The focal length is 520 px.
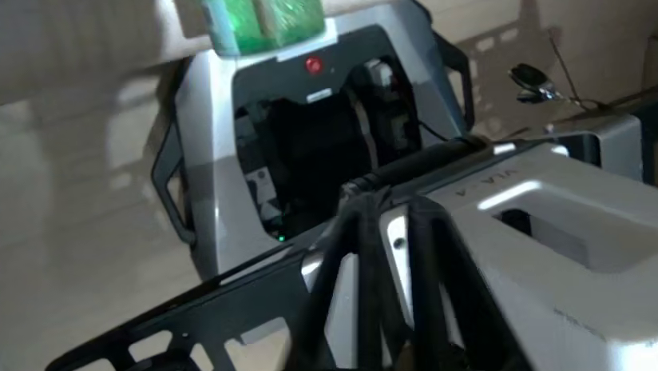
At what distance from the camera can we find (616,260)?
338 millimetres

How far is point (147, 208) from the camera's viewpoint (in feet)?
3.430

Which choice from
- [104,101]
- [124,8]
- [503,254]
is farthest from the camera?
[104,101]

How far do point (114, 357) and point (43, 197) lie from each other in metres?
0.658

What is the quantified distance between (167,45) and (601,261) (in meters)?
0.303

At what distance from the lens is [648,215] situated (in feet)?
1.137

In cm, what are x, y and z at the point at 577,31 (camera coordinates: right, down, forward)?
(55.7, -34.3, 116.3)

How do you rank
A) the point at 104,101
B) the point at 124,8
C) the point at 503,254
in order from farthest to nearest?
the point at 104,101
the point at 503,254
the point at 124,8

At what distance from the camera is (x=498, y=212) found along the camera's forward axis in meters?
0.414

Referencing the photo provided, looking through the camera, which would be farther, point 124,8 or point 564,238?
point 564,238

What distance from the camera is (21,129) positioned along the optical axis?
89.0 cm

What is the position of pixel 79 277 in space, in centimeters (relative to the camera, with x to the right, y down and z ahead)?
(-50.8, 18.8, 105.9)

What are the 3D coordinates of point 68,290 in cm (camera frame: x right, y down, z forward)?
(-53.5, 21.7, 106.4)

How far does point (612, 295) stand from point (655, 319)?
0.094 ft

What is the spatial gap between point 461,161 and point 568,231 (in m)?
0.132

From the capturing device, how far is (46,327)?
1087 millimetres

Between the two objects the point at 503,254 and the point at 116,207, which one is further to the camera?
the point at 116,207

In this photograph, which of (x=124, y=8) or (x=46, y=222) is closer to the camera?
(x=124, y=8)

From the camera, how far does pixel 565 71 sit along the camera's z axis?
122.2 centimetres

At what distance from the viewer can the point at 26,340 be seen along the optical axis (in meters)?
1.082

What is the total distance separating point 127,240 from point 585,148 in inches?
35.01

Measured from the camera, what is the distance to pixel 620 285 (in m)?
0.297

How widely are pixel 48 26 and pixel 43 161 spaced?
2.571ft
